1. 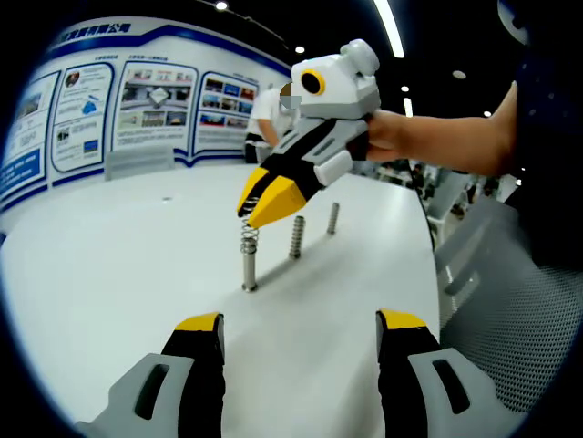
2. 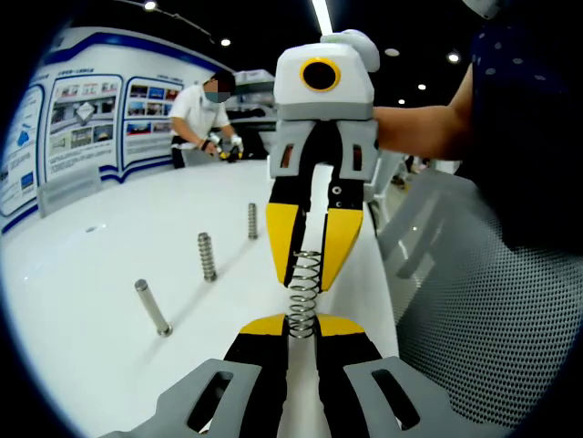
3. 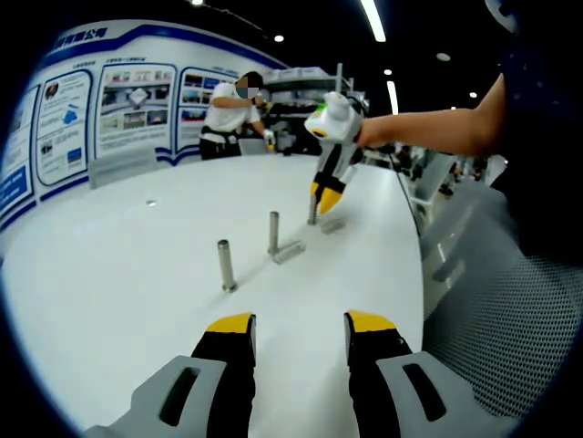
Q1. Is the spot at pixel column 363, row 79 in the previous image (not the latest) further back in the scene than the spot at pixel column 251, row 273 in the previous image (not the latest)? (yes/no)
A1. no

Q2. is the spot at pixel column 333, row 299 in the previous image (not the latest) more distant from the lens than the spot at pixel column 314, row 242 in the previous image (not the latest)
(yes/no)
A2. no

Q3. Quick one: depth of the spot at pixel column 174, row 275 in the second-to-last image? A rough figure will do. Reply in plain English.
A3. Roughly 200 mm.

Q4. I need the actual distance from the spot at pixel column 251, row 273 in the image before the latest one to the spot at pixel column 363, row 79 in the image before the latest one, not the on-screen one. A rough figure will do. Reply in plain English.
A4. Around 229 mm, point to point.

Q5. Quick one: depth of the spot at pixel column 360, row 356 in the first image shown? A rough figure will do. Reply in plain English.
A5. Depth: 127 mm.

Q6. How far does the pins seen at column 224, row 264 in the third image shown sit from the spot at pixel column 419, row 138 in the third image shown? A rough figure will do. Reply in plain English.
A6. Straight line: 352 mm.

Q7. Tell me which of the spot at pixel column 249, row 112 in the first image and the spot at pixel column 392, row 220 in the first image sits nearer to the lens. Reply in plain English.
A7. The spot at pixel column 392, row 220 in the first image is nearer.

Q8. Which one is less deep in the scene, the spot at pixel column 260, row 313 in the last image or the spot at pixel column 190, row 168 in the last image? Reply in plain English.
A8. The spot at pixel column 260, row 313 in the last image is nearer.

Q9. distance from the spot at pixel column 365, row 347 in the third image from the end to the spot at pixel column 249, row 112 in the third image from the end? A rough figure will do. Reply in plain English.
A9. Roughly 2982 mm in a straight line.

